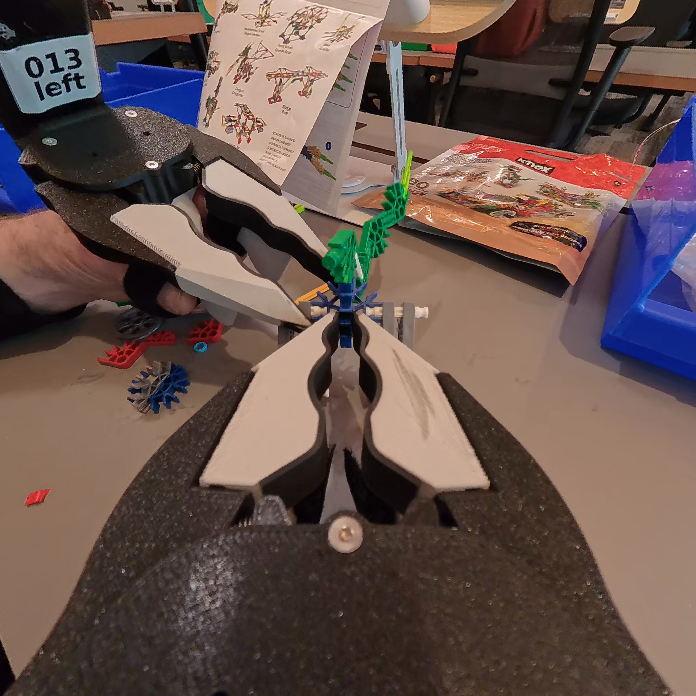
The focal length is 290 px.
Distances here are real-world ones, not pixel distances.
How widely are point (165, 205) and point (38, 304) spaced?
15.5cm

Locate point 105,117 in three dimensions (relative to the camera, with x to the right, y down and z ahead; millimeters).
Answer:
(-127, -121, 153)

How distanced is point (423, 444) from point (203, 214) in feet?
0.61

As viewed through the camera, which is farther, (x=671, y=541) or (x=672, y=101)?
(x=672, y=101)

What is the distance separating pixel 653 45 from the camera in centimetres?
155.4

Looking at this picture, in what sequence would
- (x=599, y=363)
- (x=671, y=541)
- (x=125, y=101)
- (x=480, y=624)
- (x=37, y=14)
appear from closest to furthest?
(x=480, y=624), (x=37, y=14), (x=671, y=541), (x=599, y=363), (x=125, y=101)

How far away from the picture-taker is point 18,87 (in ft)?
0.40

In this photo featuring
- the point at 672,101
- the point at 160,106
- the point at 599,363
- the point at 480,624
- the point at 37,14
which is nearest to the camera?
the point at 480,624

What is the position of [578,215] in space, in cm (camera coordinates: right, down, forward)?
(24.8, -14.3, 31.5)

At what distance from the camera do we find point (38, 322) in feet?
0.76

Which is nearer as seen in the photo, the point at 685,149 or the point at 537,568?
the point at 537,568

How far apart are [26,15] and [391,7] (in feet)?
0.76

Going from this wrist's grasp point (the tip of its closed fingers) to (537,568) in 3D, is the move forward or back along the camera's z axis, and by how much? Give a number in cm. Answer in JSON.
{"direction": "back", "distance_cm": 10.2}

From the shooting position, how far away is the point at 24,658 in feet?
0.41

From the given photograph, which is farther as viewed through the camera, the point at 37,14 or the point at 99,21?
the point at 99,21

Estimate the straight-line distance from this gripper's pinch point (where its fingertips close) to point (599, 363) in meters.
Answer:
0.20

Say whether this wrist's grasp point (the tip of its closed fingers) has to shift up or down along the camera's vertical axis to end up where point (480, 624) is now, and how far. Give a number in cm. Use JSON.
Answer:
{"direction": "down", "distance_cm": 5.4}

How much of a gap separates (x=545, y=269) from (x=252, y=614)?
33.8 cm

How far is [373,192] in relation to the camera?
0.37 m

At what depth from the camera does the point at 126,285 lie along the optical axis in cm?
15.8

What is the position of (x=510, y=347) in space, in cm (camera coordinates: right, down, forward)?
(12.6, 0.0, 22.6)

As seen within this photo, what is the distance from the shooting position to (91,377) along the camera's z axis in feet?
0.70

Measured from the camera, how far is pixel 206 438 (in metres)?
0.07

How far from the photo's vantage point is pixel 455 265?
11.50 inches

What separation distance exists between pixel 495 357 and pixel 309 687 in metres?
0.22

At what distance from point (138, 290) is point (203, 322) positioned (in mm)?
88

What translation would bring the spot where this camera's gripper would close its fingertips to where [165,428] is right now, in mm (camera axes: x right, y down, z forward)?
(-119, 67, 37)
